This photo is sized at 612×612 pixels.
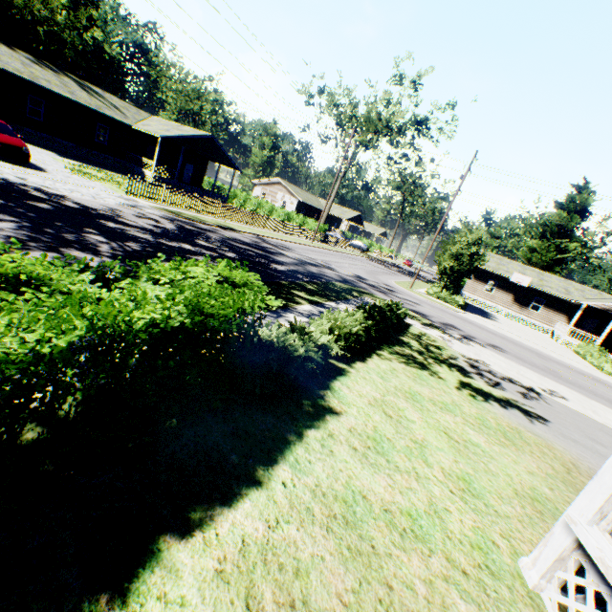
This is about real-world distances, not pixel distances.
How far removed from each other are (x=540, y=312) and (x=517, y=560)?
39061 mm

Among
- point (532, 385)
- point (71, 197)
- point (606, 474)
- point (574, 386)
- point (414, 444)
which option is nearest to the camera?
point (606, 474)

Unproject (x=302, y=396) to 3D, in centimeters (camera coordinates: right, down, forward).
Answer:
(-6, 159, 537)

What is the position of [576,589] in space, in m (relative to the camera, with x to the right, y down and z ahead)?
(3.25, 3.41, 3.68)

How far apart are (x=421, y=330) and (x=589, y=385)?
10.8m

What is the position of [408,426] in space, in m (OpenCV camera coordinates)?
(1.92, 2.26, 5.72)

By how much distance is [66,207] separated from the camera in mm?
11125

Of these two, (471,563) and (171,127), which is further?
(171,127)

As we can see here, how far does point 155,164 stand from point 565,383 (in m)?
34.9

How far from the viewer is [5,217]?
8016 mm

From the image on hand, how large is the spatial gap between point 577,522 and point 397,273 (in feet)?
124

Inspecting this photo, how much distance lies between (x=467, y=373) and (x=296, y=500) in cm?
874

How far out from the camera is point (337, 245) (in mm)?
44562

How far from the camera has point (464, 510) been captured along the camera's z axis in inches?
166

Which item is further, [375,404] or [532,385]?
[532,385]

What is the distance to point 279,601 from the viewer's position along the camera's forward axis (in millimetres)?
2492

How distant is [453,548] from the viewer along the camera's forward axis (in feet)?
11.8

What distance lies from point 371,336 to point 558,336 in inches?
1251

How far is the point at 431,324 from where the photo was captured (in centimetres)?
1534

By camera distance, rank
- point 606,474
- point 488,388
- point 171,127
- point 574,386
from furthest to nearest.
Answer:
point 171,127 > point 574,386 > point 488,388 > point 606,474

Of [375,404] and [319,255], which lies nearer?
[375,404]

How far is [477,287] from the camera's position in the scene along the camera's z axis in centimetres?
3741

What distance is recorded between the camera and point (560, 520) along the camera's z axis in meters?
3.46
